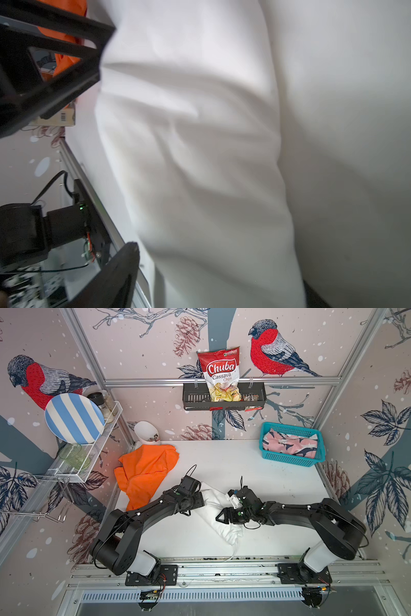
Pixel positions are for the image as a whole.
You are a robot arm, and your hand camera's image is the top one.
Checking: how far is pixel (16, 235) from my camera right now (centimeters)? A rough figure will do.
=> 24 centimeters.
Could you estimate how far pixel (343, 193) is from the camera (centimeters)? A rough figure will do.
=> 8 centimeters.
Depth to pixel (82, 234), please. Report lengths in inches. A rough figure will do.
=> 12 inches.
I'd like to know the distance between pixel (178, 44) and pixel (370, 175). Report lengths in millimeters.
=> 91 millimeters.
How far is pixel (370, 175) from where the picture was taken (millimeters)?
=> 73 millimeters.
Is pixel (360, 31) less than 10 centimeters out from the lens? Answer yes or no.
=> Yes.
